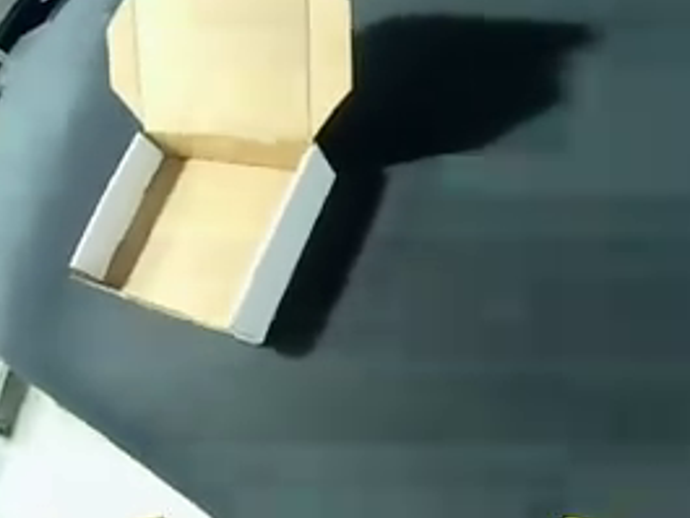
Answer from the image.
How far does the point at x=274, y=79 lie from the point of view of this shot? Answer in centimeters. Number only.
39.1
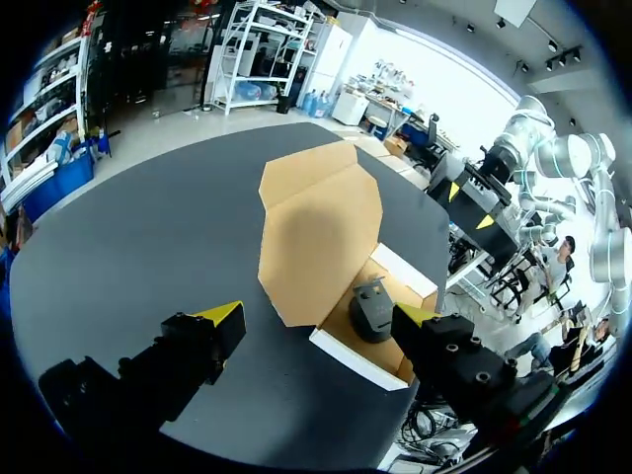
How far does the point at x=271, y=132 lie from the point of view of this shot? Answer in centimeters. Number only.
59.9
